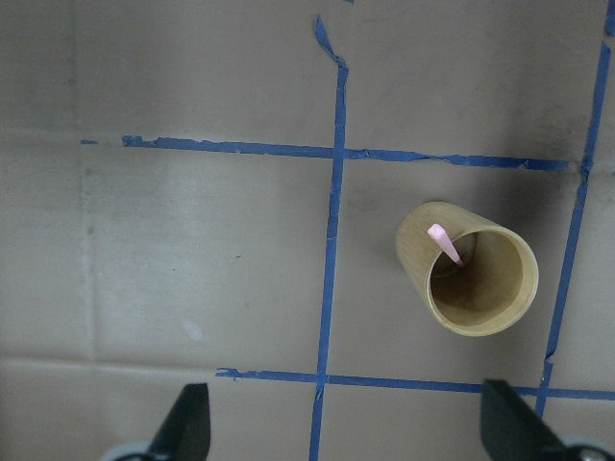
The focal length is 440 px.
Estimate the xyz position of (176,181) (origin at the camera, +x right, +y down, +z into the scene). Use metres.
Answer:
(-0.134, -0.046, 0.435)

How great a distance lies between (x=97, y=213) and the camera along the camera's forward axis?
0.444 metres

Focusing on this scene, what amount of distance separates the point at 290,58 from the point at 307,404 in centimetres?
35.7

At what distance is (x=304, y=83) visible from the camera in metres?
0.413

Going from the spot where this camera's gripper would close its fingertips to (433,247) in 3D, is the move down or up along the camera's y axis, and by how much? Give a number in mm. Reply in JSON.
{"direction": "up", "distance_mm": 46}

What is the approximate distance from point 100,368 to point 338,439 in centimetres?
27.1

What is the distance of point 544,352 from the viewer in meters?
0.464

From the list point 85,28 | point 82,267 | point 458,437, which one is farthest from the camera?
point 458,437

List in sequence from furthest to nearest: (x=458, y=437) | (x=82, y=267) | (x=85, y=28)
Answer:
(x=458, y=437) → (x=82, y=267) → (x=85, y=28)

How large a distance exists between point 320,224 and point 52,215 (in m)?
0.269

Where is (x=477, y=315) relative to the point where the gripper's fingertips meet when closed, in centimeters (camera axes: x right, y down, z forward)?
(11.7, 0.9, 18.8)

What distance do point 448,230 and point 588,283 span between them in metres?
0.223

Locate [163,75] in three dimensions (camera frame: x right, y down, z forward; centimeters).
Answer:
(-13.9, -14.2, 41.5)

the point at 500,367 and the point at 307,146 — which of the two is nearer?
the point at 307,146

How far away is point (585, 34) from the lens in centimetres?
39.9

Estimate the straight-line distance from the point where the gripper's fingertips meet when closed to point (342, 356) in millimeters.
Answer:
321

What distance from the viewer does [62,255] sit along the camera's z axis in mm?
454

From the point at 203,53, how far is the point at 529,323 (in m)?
0.419

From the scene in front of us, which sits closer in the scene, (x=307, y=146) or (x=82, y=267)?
(x=307, y=146)

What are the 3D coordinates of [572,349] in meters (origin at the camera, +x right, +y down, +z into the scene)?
(0.271, 0.127, 0.462)

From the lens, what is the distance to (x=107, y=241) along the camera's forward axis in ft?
1.475

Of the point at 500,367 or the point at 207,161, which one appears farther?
the point at 500,367

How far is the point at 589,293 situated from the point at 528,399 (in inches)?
5.13

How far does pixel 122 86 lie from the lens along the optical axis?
41.8 cm

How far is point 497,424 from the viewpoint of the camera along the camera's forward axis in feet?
0.436

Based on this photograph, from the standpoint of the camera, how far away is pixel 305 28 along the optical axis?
1.324ft

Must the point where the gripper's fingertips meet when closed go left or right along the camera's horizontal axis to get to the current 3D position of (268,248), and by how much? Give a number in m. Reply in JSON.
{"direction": "left", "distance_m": 0.056}
